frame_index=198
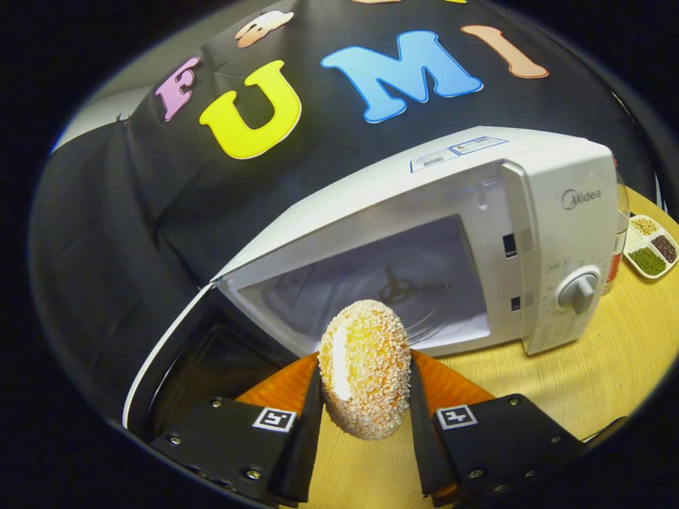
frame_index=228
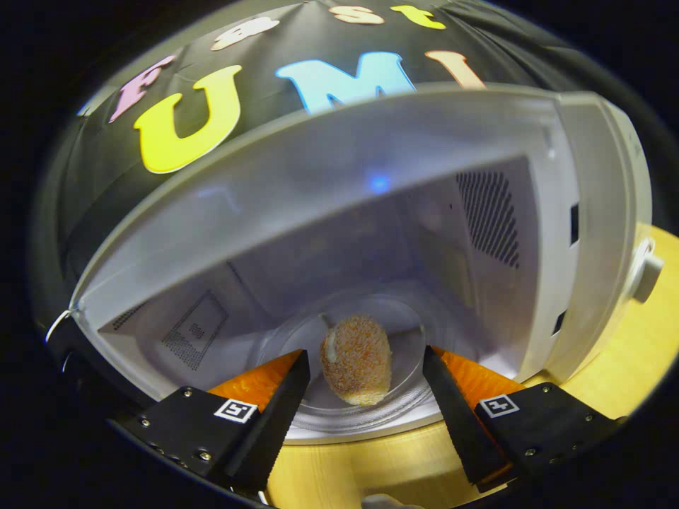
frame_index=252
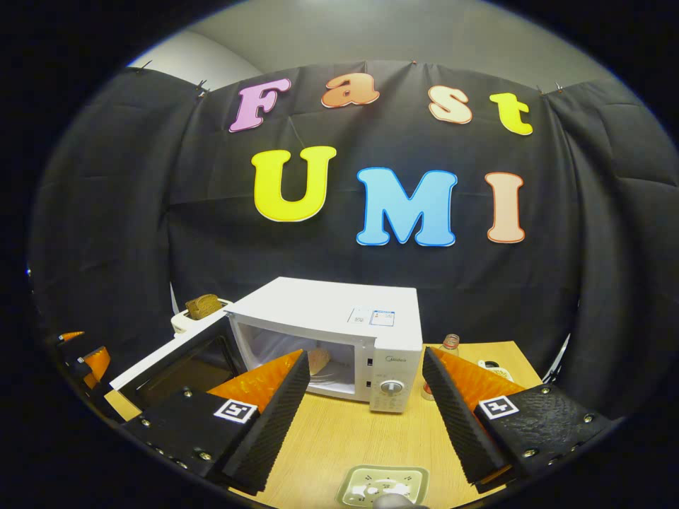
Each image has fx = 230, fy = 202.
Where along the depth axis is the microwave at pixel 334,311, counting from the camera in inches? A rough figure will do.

around 18 in

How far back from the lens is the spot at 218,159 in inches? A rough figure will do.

around 32 in

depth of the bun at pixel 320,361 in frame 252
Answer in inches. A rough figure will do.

around 20 in

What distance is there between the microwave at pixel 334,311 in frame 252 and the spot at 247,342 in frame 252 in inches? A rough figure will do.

around 9 in

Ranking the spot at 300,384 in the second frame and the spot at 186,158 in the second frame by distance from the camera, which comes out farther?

the spot at 186,158 in the second frame

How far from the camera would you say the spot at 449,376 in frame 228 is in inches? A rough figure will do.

around 4 in

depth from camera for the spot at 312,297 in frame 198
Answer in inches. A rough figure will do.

around 13 in

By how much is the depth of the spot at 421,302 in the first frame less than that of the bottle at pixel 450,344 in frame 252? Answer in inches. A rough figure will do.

4 in

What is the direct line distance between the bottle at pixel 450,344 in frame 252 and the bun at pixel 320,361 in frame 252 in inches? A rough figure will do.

around 12 in

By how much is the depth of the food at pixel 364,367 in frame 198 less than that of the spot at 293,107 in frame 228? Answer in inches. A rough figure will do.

12 in

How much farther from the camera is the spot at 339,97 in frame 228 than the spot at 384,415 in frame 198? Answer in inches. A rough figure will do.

13 in

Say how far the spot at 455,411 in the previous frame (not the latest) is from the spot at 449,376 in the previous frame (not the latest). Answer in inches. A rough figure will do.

around 1 in

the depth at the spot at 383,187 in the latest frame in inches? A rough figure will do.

around 29 in

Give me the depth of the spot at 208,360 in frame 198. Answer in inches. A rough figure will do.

around 8 in

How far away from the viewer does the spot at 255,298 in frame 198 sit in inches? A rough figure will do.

around 10 in

